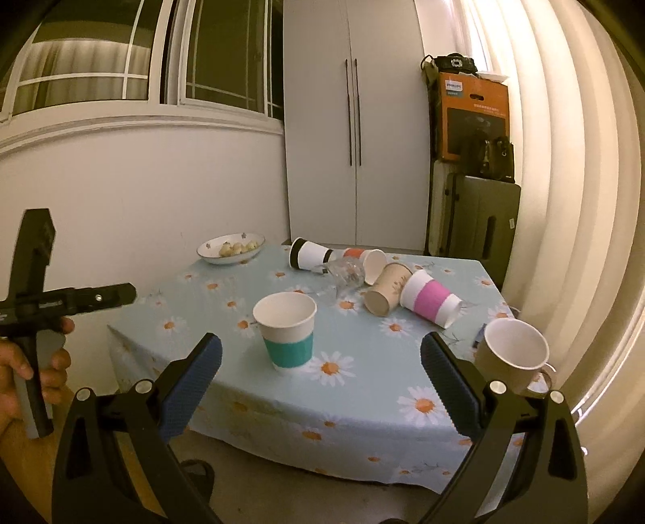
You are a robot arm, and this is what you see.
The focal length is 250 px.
Q: Interpolating halfway from the tan mug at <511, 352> toward the teal-banded paper cup at <285, 315>, is the new point to the right or left of where you started?
(A) right
(B) left
A: B
Q: Between the claim that the tan mug is further left than the tan cup at <381, 299> and the claim that the tan cup at <381, 299> is further left than the tan mug, which is mistaken, the first claim or the second claim?
(A) the second claim
(B) the first claim
A: B
